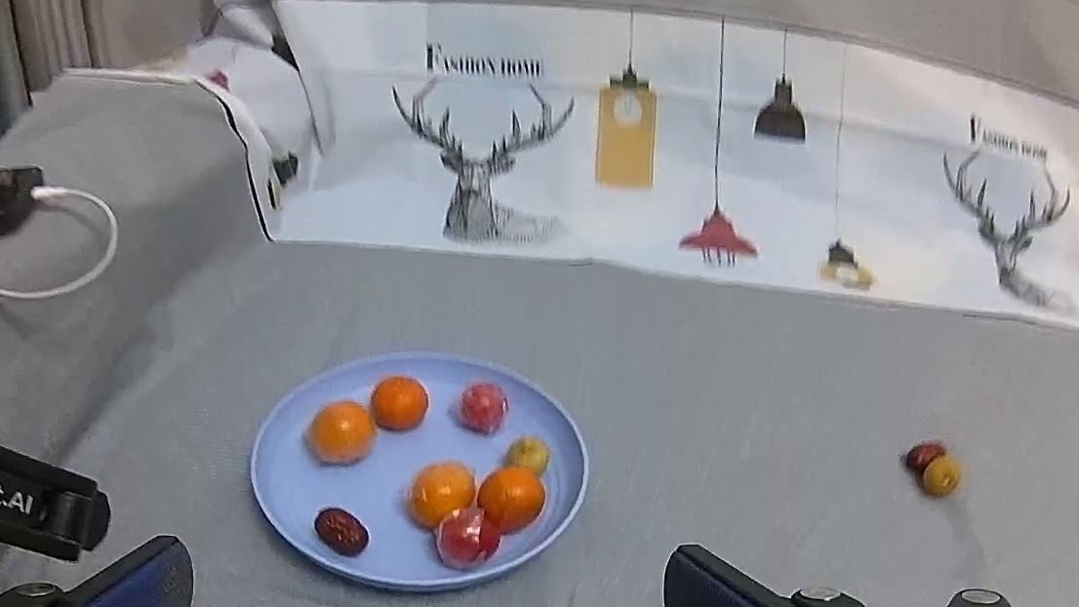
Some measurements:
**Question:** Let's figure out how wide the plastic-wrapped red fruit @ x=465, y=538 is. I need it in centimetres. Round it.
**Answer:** 3 centimetres

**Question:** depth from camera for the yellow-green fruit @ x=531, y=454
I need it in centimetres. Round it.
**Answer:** 43 centimetres

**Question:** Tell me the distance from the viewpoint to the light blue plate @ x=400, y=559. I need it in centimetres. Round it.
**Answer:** 39 centimetres

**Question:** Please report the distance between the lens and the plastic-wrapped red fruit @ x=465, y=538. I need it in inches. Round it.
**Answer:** 15 inches

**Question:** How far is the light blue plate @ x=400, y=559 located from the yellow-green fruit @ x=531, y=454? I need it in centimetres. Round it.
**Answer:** 10 centimetres

